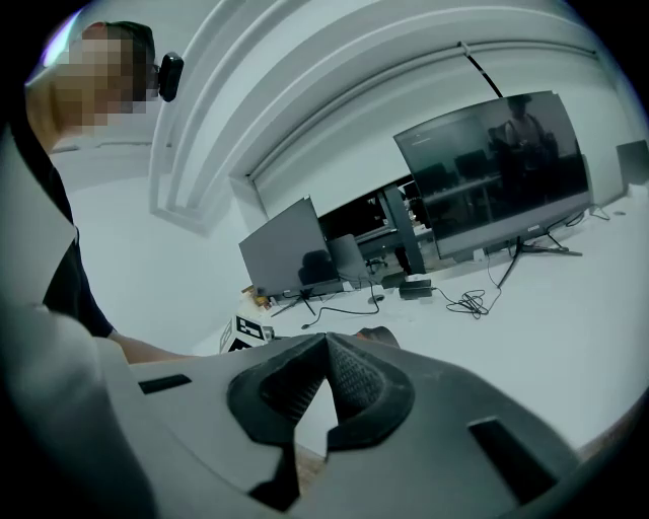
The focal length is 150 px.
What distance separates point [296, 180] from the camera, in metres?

Approx. 0.977 m.

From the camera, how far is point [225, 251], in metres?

Approx. 1.328 m.

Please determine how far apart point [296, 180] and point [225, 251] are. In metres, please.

Approx. 0.971 m.

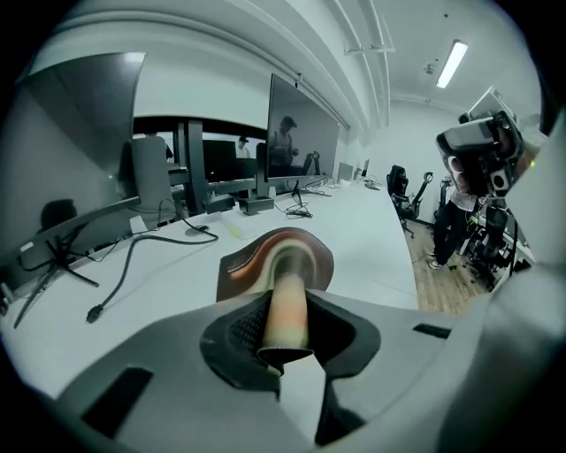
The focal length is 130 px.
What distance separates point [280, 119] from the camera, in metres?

Approx. 0.384 m.

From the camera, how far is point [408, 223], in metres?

Approx. 2.275 m.

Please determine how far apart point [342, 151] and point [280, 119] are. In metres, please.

Approx. 2.229 m.

